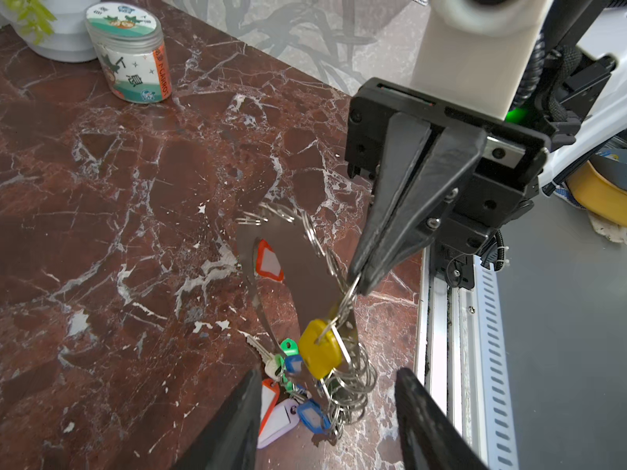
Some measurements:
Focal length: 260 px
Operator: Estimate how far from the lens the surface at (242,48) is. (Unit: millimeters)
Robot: I'd estimate 568 millimeters.
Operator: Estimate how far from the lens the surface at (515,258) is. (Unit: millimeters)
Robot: I'd estimate 446 millimeters.
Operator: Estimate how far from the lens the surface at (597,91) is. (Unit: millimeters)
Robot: I'd estimate 193 millimeters.
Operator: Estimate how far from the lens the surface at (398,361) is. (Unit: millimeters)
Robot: I'd estimate 306 millimeters.
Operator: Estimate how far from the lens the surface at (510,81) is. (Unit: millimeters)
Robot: I'd estimate 117 millimeters.
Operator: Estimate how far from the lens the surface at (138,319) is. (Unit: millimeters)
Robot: I'd estimate 267 millimeters.
